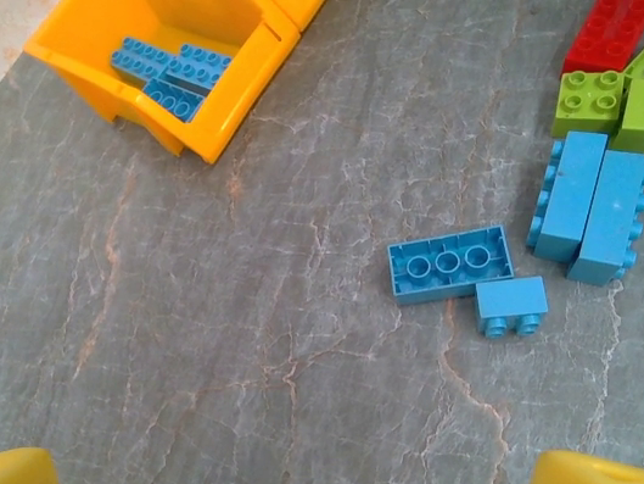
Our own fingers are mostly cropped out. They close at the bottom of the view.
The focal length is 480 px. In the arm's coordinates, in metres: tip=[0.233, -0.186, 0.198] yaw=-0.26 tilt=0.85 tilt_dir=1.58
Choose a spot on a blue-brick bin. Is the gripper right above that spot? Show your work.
Blue-brick bin: at (172, 68)
Where the gripper would land: (397, 472)
Error right in the image ~ -0.151 m
Error up in the image ~ 0.310 m
Image right, in the arm's axes = (cos(yaw), sin(yaw)) = (cos(-0.26), sin(-0.26)) = (0.966, -0.257)
Image up, in the arm's axes = (-sin(yaw), cos(yaw)) = (0.257, 0.966)
Move = error right * image right + error up * image up = -0.151 * (0.966, -0.257) + 0.310 * (0.257, 0.966) = (-0.066, 0.338) m
Target = tip + move = (0.233, -0.186) + (-0.066, 0.338) = (0.167, 0.152) m
Distance to move = sqrt((-0.066)**2 + 0.338**2) = 0.344 m
Lined up (within 0.02 m)? 0.344 >= 0.02, so no
